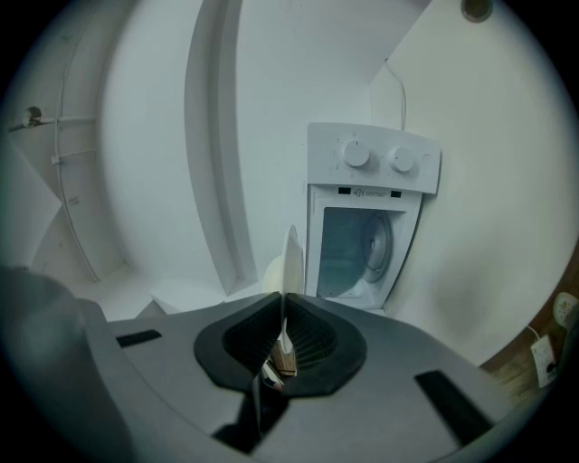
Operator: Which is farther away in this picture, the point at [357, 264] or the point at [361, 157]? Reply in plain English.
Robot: Probably the point at [357, 264].
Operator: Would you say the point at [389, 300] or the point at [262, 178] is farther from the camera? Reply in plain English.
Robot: The point at [262, 178] is the farther one.
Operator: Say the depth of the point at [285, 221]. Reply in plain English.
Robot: Estimated at 64.5 cm.
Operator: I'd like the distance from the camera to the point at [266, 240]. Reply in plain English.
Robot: I'd estimate 70.8 cm.
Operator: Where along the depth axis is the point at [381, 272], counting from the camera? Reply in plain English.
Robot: 31.1 cm, roughly.
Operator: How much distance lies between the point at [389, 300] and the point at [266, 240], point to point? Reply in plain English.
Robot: My estimate is 58.4 cm.
